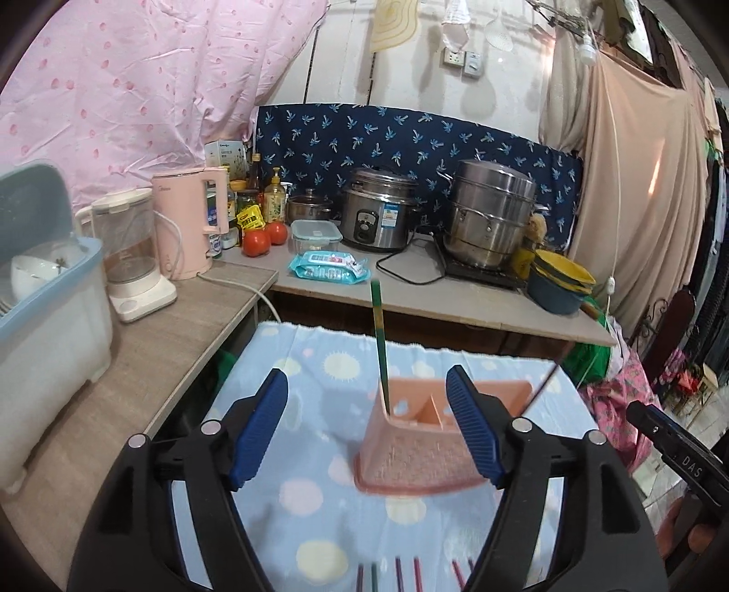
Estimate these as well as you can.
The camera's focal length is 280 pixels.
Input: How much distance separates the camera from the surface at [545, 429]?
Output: 37.6 centimeters
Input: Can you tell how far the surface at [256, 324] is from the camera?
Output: 58.6 centimeters
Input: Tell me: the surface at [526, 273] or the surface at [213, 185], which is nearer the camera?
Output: the surface at [213, 185]
